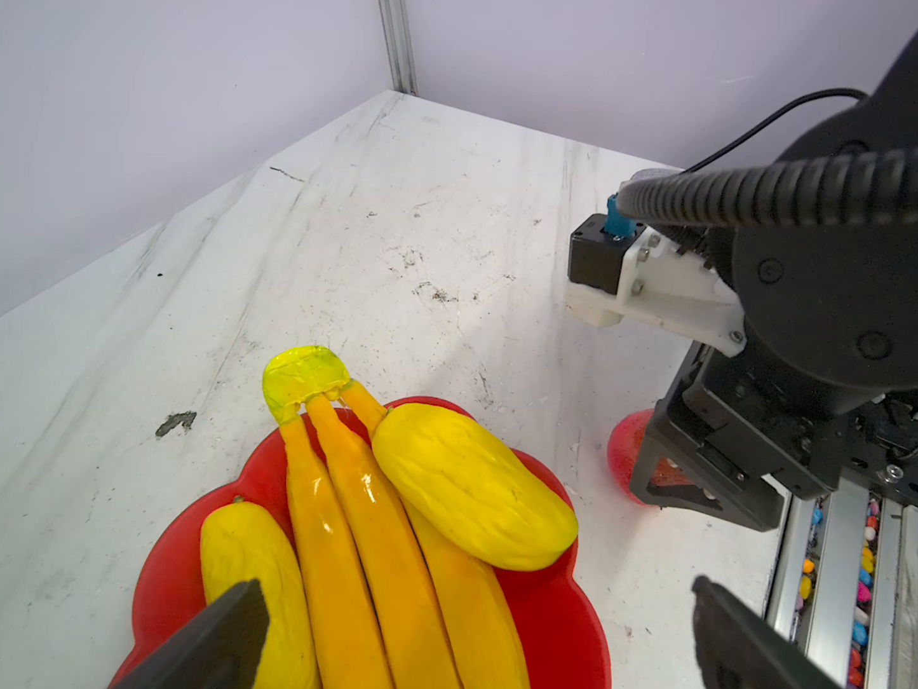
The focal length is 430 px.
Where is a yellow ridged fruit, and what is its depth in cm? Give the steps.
Location: (455, 472)
Endpoints: (389, 412), (554, 561)
Size in the image = √((554 − 389)² + (561 − 412)²) = 222 px
Real size ≈ 11.8 cm
Distance = focal length × real size / size in the image = 430 × 11.8 / 222 = 22.9 cm
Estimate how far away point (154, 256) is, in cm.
48.9
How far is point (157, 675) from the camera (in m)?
0.067
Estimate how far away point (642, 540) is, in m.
0.287
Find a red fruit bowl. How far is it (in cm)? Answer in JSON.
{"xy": [561, 634], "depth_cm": 21.9}
